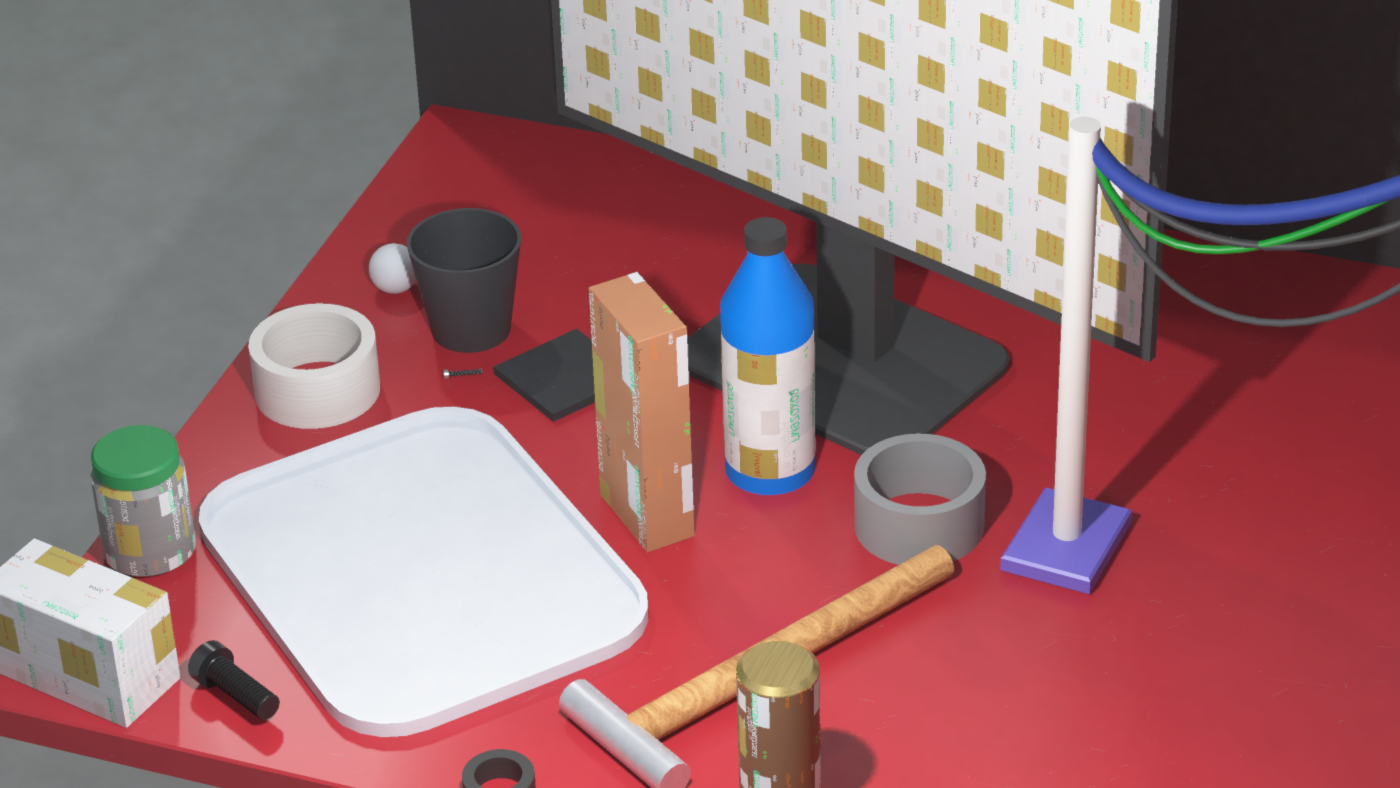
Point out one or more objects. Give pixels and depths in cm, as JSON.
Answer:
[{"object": "monitor", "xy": [896, 163], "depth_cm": 254.8}, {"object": "bolt", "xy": [231, 679], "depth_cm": 239.4}]

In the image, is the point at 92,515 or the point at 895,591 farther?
the point at 92,515

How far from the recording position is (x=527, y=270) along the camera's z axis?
2.817 meters

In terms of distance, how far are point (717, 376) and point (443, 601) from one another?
1.045 ft

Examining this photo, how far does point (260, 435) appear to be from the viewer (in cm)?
265.1

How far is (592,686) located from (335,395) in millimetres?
388

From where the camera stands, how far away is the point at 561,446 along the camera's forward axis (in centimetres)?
263.0

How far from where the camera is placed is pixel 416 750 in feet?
7.758

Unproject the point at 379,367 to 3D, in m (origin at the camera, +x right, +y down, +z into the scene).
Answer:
(-0.248, -0.021, 2.716)

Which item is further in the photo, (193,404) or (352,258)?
(193,404)

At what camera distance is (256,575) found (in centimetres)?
251.3

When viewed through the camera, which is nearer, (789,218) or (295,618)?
(295,618)

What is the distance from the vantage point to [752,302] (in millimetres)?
2485

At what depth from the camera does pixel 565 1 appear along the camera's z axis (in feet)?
8.847

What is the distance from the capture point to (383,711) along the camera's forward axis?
2.392 meters

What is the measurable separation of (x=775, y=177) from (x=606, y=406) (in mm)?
249

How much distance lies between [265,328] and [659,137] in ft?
1.103

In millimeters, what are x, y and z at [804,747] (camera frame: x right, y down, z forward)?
(67, 226, 2236)
